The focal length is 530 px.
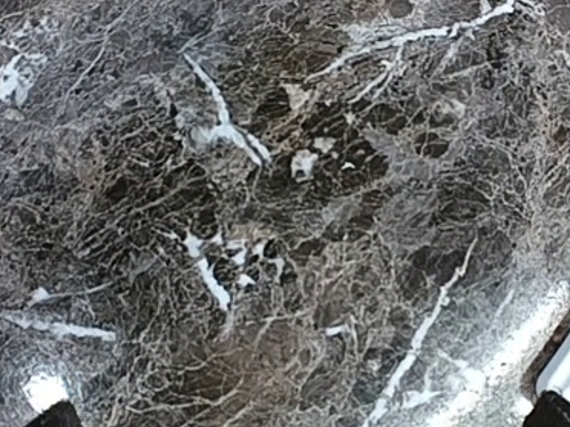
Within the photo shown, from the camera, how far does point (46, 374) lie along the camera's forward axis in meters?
0.226

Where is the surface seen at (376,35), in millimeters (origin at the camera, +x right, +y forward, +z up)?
(50, 276, 97)

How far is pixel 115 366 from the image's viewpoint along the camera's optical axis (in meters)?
0.231

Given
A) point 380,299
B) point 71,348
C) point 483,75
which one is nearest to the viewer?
point 71,348

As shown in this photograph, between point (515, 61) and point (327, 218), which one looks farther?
point (515, 61)

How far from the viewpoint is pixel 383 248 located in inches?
10.10

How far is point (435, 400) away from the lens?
9.73 inches

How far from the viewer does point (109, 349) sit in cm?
23.2

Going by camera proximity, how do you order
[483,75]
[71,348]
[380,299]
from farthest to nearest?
[483,75] → [380,299] → [71,348]

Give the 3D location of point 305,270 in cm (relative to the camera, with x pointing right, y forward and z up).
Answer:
(1.0, 25.0, -2.7)

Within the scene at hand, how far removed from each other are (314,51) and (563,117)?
156mm

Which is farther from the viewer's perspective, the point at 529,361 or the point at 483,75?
the point at 483,75

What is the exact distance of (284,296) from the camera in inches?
9.71

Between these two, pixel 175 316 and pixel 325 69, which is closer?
pixel 175 316

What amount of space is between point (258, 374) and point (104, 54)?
177mm

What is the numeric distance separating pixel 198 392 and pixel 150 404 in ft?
0.076

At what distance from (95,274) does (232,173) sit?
82mm

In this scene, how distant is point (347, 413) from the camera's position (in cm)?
24.1

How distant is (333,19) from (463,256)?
14.6 cm

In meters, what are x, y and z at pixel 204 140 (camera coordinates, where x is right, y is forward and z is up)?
(-0.039, 0.254, 0.036)

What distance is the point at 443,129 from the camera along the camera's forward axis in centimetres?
27.1

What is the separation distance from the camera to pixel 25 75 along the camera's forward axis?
0.808 feet
